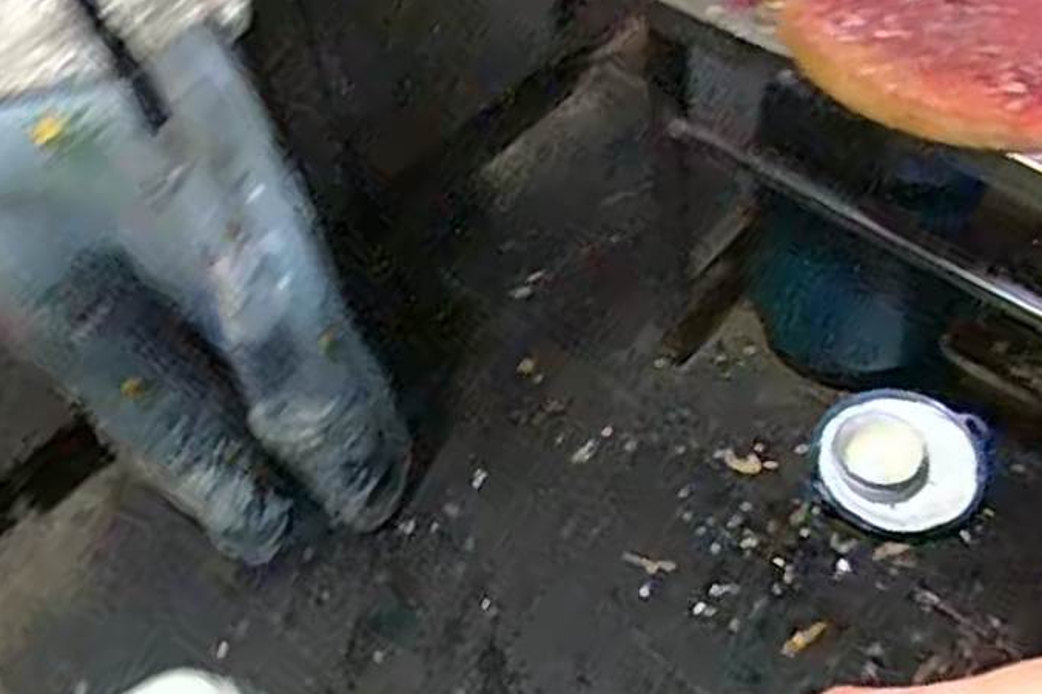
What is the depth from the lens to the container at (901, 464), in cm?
166.4
